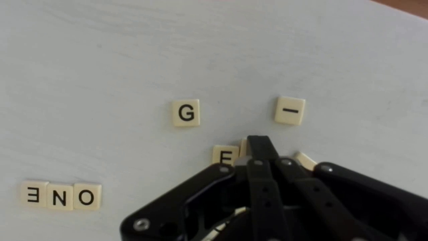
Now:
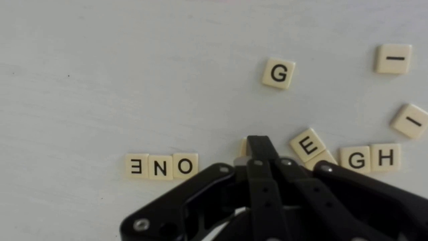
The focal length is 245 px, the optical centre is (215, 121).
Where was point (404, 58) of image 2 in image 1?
[298, 111]
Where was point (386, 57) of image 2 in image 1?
[283, 109]
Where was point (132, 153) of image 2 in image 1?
[30, 180]
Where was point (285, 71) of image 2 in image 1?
[191, 110]
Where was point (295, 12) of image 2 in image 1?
[205, 56]
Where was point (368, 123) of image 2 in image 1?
hidden
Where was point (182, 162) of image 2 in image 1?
[83, 193]
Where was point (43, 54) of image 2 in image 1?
out of view
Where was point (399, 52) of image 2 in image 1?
[294, 105]
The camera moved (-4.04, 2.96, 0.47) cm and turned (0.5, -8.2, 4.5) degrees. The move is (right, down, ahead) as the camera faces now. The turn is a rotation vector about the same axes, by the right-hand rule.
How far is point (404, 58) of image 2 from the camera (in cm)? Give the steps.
Match in image 1: (298, 111)
Lens distortion: small
Corrected for the turn = (298, 111) rotated by (-0.5, 8.2, -4.5) degrees = (338, 104)
Parallax in x = 338 - 404 = -66 px
Pixels from centre = 338 - 215 = 123 px
Depth = (focal length × move right - pixels from centre × move ahead) / parallax = (245 × (-4.04) - 123 × 0.47) / (-66) = (-989.8 - 57.81) / (-66) = -1047.61 / (-66) = 15.9 cm
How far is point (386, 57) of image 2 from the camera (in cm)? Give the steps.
Match in image 1: (283, 109)
Lens distortion: small
Corrected for the turn = (283, 109) rotated by (-0.5, 8.2, -4.5) degrees = (321, 104)
Parallax in x = 321 - 386 = -65 px
Pixels from centre = 321 - 215 = 106 px
Depth = (focal length × move right - pixels from centre × move ahead) / parallax = (245 × (-4.04) - 106 × 0.47) / (-65) = (-989.8 - 49.82) / (-65) = -1039.62 / (-65) = 16.0 cm
